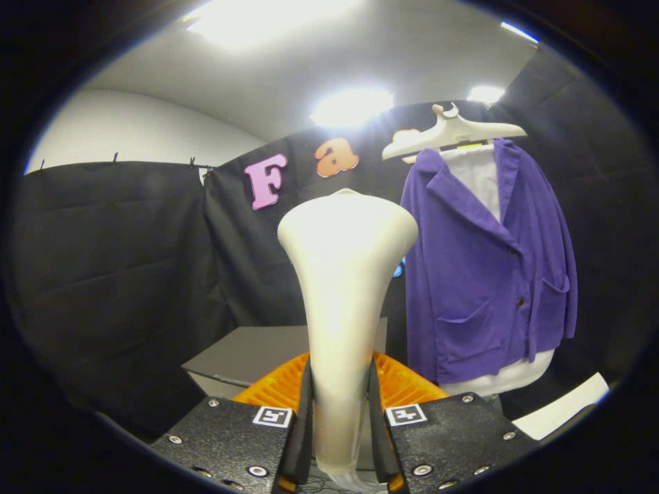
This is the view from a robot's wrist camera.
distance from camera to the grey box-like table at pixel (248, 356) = 46.9cm
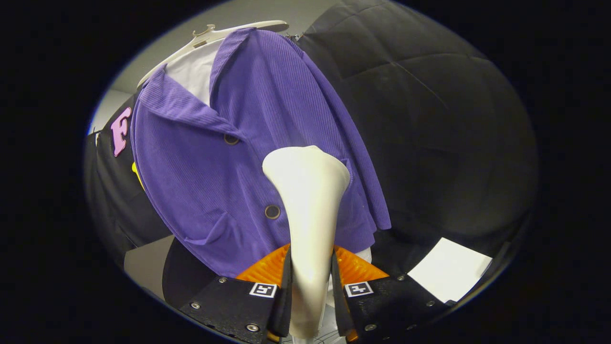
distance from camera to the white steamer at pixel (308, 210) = 12.0cm
